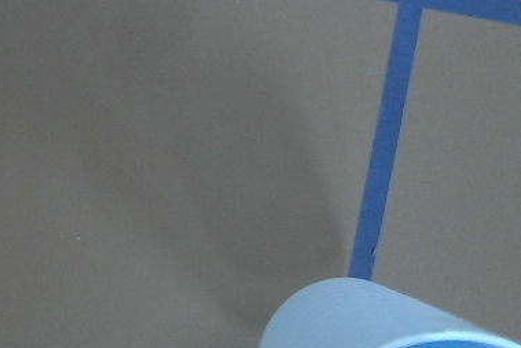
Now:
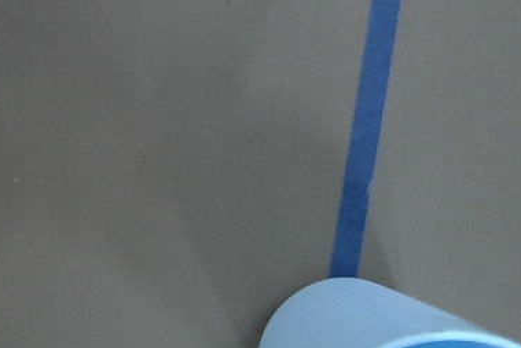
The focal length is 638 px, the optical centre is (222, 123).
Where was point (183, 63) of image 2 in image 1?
[222, 143]
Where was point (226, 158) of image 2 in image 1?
[255, 223]
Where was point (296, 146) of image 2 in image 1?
[314, 215]
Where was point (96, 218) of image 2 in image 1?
[144, 270]
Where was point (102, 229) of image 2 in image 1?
[148, 279]
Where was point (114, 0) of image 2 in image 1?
[167, 89]
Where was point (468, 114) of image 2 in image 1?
[460, 192]
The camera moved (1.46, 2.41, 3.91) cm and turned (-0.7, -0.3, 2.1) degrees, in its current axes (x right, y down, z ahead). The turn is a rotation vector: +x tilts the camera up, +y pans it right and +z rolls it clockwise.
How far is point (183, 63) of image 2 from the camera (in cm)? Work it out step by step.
Match in image 1: (222, 143)
Lens distortion: small
Corrected for the turn = (222, 143) rotated by (0.7, 0.3, -2.1) degrees = (226, 135)
Shift in y = 135 − 63 = 72 px
Pixels from centre = 135 − 123 = 12 px
Depth = (focal length × move down − pixels from centre × move ahead) ÷ shift = (638 × 2.41 − 12 × 3.91) ÷ 72 = (1537.58 − 46.92) ÷ 72 = 1490.66 ÷ 72 = 20.7 cm
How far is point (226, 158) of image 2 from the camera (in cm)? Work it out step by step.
Match in image 1: (255, 223)
Lens distortion: small
Corrected for the turn = (255, 223) rotated by (0.7, 0.3, -2.1) degrees = (262, 214)
Shift in y = 214 − 158 = 56 px
Pixels from centre = 214 − 123 = 91 px
Depth = (focal length × move down − pixels from centre × move ahead) ÷ shift = (638 × 2.41 − 91 × 3.91) ÷ 56 = (1537.58 − 355.81) ÷ 56 = 1181.77 ÷ 56 = 21.1 cm
